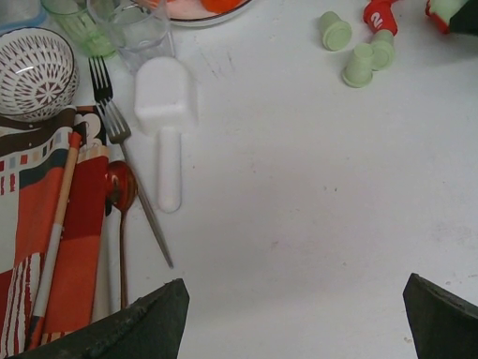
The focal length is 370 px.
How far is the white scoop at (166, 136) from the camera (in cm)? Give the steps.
True size ≈ 18.1 cm
Edge pixels: (166, 57), (166, 212)
Apparent size = 212 - 57 = 155 px
Depth = focal length × true size / apparent size = 370 × 18.1 / 155 = 43.2 cm
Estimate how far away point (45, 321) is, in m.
0.347
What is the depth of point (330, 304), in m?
0.362
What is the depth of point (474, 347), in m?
0.094
